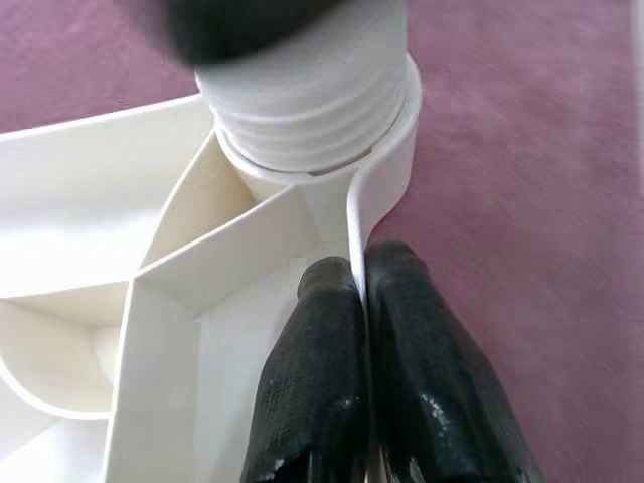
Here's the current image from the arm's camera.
the point at (449,176) or the point at (231,30) nearer camera	point at (231,30)
the point at (551,256) or the point at (478,49) nearer camera	point at (551,256)
the point at (152,277) depth from viewpoint (cm)	13
the point at (160,271) camera range (cm)	13
depth at the point at (215,358) (cm)	14
dist the point at (478,49) to the point at (551,256) (cm)	9
